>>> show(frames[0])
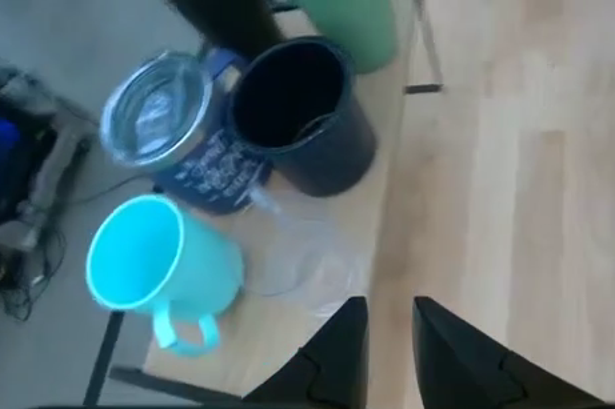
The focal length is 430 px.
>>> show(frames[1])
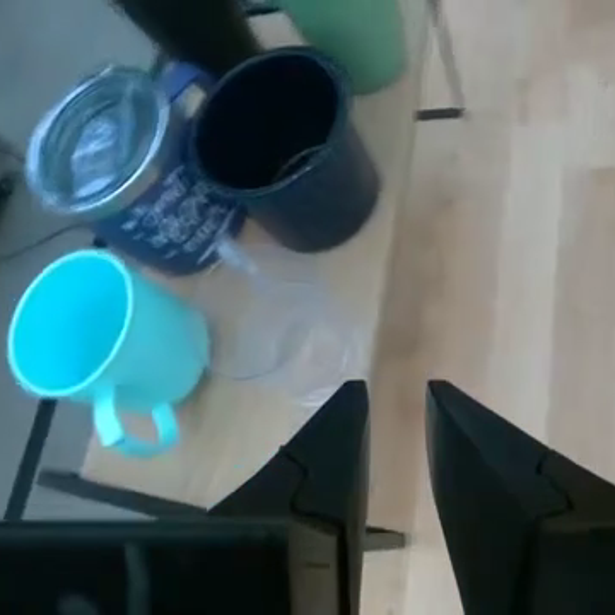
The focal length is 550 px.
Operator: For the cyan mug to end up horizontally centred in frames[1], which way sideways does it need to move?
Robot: right
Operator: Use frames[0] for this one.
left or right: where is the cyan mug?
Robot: left
